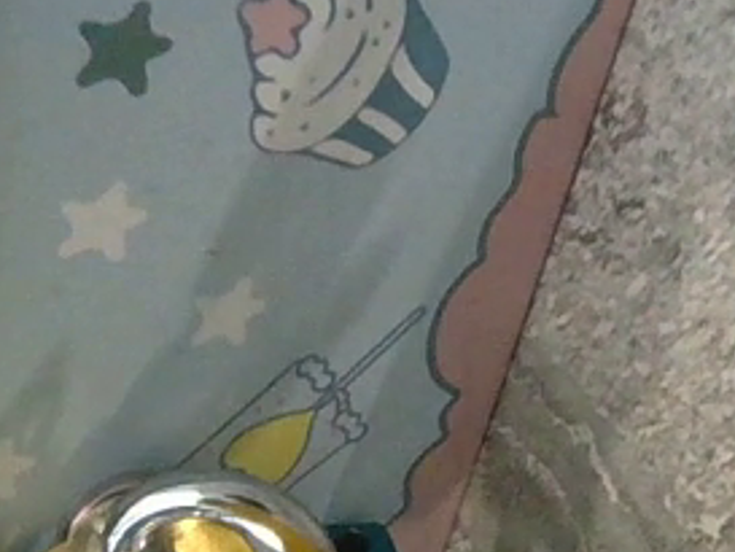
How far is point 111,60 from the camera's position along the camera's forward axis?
7.3 cm

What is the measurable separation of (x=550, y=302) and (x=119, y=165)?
0.162 feet

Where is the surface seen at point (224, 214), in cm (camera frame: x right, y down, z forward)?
(-1.1, -0.5, 8.3)

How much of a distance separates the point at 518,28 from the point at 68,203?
0.040 m

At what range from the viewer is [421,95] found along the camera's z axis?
3.46 inches

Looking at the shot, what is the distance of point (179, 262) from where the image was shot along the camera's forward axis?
8.3 cm

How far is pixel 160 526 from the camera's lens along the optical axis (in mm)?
88

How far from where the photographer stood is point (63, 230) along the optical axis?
7.7 cm

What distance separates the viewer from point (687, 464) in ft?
0.306

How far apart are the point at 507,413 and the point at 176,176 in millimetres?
51

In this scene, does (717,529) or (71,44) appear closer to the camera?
(71,44)

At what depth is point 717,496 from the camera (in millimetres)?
90

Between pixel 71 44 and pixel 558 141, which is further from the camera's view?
pixel 558 141

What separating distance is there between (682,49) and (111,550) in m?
0.065

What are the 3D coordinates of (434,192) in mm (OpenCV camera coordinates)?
(6, -7, 94)

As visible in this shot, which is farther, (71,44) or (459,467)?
(459,467)

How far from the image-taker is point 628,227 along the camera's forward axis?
9.7 cm

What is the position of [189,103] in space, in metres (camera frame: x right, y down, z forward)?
(-0.013, -0.013, 0.077)

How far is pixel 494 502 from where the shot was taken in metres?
0.118

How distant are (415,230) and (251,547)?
0.107 ft

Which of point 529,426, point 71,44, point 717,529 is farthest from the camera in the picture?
point 529,426

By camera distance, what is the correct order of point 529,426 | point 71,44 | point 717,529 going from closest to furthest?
point 71,44 < point 717,529 < point 529,426

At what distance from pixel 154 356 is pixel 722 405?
48 mm
